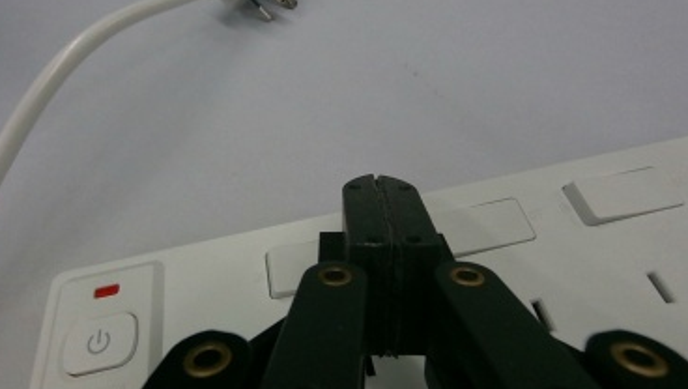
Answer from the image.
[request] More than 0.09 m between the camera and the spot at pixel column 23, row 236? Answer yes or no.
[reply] yes
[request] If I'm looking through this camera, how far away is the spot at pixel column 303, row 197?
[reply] Roughly 0.152 m.
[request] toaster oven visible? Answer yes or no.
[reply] no
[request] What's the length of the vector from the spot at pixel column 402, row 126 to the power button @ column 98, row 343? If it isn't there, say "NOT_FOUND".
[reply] My estimate is 0.127 m.
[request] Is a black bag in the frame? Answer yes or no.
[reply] no
